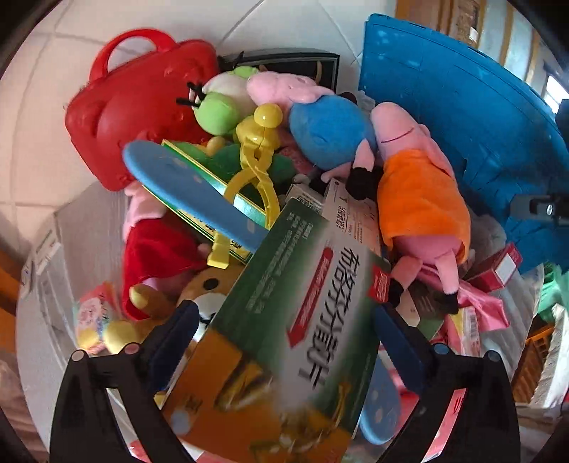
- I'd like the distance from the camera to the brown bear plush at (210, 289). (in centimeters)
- It's 16.8 cm away.
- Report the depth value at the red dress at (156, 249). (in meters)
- Depth: 0.191 m.
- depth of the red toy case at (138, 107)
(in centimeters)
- The depth is 24.1 cm.
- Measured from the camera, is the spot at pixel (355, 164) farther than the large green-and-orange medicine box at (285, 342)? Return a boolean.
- True
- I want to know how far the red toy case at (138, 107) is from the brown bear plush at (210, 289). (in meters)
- My estimate is 0.307 m.
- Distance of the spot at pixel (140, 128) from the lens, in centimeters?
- Close to 26.9 cm.
